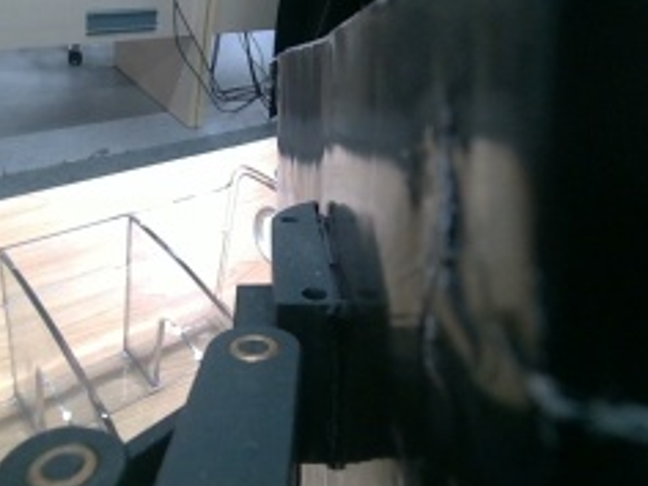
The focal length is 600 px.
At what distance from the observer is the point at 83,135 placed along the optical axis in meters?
1.764

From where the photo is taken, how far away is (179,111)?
78.28 inches

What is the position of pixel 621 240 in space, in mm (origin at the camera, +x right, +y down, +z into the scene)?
(20, 0, 42)

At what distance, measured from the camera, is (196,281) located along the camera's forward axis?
0.320m

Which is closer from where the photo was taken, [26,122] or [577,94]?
[577,94]

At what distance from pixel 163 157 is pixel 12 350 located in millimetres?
1490

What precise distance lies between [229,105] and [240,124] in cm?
11.0

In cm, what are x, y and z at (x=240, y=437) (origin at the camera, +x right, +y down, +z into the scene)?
(-0.9, 2.0, 6.0)

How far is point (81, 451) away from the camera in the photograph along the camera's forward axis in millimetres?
59

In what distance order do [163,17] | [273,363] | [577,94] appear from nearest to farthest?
[577,94] < [273,363] < [163,17]

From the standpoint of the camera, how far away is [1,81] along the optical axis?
191.0cm

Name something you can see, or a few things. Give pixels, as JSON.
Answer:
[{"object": "magazine", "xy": [567, 232]}]

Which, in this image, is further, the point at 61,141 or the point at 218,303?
the point at 61,141

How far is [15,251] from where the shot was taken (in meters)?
0.321

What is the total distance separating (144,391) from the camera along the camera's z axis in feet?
1.331

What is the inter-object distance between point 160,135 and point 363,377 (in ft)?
6.227

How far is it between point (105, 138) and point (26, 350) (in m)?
1.585

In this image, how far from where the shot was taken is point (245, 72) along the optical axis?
2111mm
